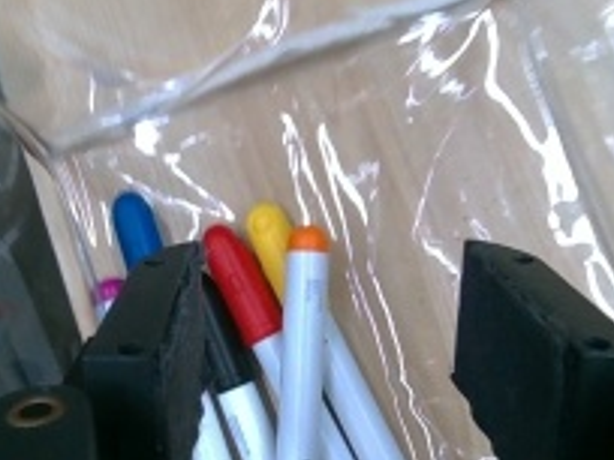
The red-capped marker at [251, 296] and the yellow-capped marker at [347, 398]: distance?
5.0cm

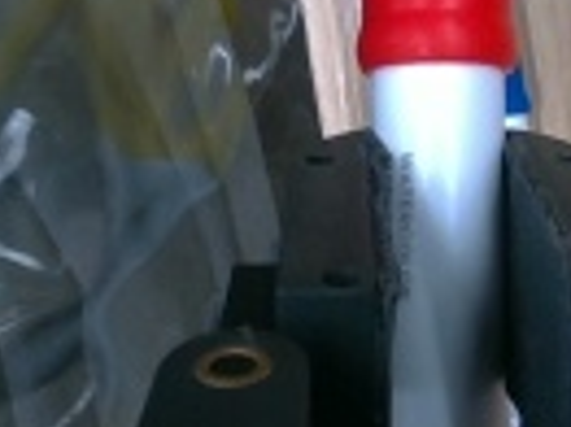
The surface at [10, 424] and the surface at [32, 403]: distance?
0.7cm

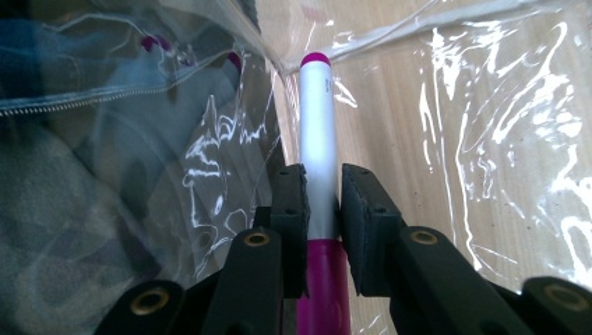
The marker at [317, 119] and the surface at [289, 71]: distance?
9.8cm

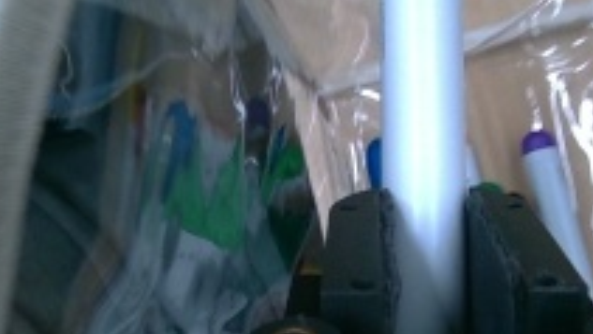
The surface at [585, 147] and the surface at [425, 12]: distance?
18.5cm

